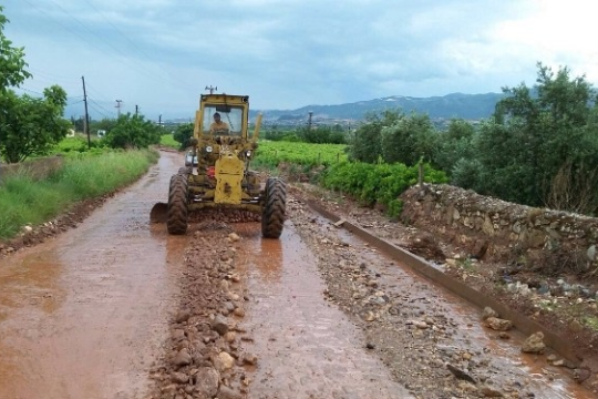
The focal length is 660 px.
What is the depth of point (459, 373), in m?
5.789
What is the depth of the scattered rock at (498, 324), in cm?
745.3
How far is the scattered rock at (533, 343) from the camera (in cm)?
668.8
